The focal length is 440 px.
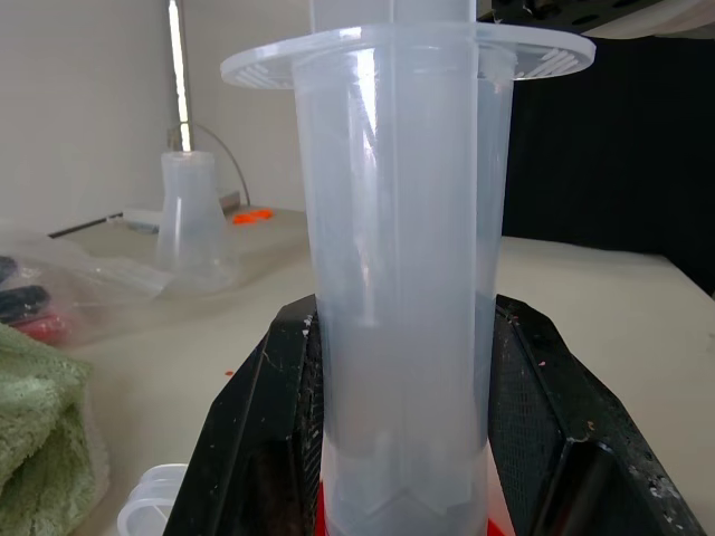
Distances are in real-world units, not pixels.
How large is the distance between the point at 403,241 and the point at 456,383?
0.027m

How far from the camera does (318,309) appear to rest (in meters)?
0.084

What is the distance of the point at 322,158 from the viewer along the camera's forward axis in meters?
0.074

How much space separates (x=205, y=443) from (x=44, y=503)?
0.190m

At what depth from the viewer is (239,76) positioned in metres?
0.077

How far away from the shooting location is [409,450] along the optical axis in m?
0.080

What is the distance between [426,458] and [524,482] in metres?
0.018

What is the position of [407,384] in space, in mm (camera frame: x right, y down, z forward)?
(8, 20, 77)

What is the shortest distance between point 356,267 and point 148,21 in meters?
1.077

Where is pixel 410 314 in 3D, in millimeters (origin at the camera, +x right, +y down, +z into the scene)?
(9, 7, 74)

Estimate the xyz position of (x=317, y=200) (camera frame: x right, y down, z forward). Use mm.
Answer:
(-7, -12, 77)

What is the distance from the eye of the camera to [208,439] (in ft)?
0.202

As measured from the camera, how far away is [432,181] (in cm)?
7.0

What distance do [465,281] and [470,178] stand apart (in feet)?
0.056

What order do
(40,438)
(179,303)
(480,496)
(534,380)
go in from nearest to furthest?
(534,380) → (480,496) → (40,438) → (179,303)

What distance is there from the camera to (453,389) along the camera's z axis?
0.078 metres

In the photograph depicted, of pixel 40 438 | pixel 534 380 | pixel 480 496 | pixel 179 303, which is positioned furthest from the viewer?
pixel 179 303

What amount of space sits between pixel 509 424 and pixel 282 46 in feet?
0.238

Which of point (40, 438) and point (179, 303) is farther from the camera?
point (179, 303)

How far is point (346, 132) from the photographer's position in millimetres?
70

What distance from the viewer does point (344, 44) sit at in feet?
0.214

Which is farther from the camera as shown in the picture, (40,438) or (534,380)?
(40,438)
